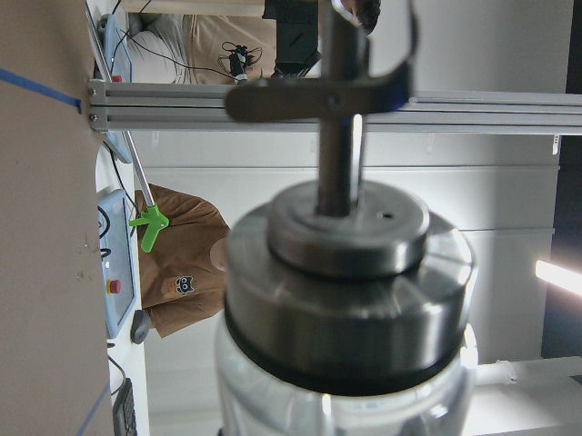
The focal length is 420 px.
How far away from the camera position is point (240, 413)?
0.732 feet

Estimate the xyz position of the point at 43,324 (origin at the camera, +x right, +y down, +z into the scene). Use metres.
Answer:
(-0.252, 0.110, 0.425)

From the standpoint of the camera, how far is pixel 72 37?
51.6cm

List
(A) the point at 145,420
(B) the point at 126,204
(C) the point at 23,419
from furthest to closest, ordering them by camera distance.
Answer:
(A) the point at 145,420 → (B) the point at 126,204 → (C) the point at 23,419

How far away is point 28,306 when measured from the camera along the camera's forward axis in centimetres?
39.6

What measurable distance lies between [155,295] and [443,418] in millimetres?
1445

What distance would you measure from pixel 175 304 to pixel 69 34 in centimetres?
122.0

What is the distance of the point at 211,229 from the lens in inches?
63.81

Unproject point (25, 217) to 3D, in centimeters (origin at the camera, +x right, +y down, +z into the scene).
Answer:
(-24.9, 0.1, 39.3)

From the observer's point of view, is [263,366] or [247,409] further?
[247,409]

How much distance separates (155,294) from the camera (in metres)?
1.544

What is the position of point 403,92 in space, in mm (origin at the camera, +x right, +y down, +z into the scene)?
(48, -54, 182)

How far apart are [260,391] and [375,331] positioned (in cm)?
7.5

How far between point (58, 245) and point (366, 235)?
0.405 metres

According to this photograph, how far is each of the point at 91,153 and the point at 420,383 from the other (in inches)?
20.61

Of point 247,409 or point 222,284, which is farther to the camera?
point 222,284

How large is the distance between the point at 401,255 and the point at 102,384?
57.5 centimetres

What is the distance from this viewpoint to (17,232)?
37.8 cm

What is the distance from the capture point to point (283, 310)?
0.597ft

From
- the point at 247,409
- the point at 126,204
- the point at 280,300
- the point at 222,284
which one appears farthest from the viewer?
the point at 222,284

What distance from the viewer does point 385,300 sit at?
181 millimetres

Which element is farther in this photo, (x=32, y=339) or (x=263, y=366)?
(x=32, y=339)

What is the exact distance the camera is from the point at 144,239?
1.143m
